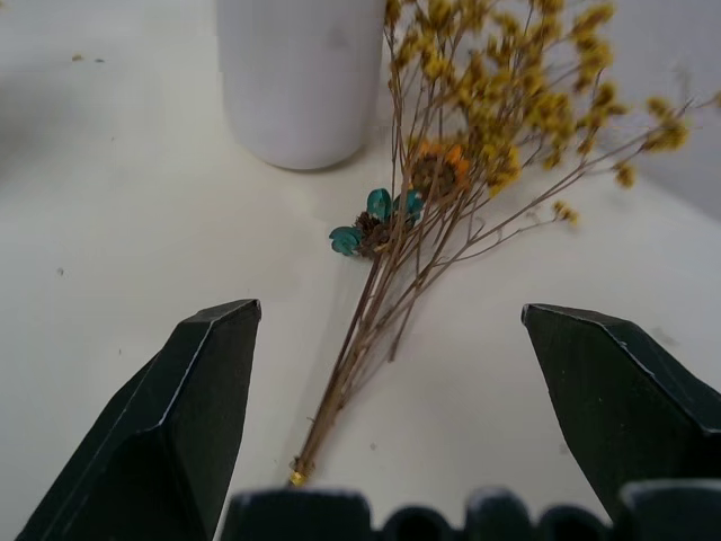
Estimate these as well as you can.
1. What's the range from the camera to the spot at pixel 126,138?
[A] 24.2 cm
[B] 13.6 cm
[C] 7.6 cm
[A] 24.2 cm
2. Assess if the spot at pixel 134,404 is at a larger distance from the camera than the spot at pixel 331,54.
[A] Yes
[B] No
[B] No
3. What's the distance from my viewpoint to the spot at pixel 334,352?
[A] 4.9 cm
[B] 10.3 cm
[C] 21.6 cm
[C] 21.6 cm
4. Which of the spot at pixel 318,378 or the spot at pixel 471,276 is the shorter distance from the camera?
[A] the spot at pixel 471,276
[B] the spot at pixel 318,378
[B] the spot at pixel 318,378
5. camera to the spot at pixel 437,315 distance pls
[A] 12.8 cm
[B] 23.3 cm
[B] 23.3 cm
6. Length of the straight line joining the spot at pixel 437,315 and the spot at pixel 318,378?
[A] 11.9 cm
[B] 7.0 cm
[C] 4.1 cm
[B] 7.0 cm
